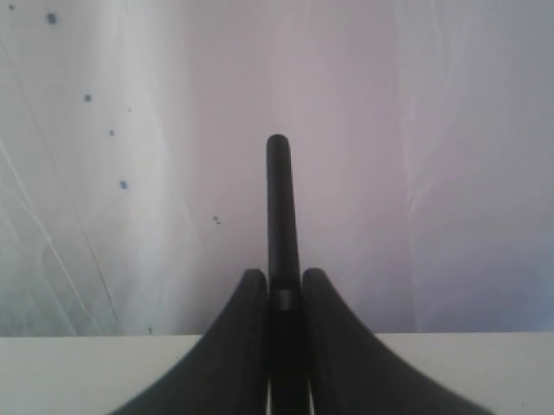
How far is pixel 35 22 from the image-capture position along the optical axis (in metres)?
0.435

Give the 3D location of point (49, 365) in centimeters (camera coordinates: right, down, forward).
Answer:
(-24.5, 19.1, 46.6)

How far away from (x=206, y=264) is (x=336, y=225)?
0.172 m

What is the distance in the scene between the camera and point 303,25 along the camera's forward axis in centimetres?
38.6

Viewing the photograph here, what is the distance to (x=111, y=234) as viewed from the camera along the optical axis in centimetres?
55.0

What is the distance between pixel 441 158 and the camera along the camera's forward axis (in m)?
0.426

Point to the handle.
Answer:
[277,208]

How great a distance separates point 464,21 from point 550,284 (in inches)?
12.25

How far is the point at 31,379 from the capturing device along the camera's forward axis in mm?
452

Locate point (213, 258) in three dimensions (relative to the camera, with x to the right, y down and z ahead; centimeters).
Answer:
(-7.8, 8.6, 52.8)

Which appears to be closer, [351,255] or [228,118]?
[228,118]

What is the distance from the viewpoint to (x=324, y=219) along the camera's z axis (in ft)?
1.573

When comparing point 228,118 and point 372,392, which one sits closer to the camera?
point 372,392

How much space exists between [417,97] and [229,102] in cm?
18.2

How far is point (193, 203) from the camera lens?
1.627 ft

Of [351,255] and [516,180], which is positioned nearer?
[516,180]

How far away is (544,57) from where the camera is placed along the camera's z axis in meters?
0.369

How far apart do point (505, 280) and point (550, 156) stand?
154mm
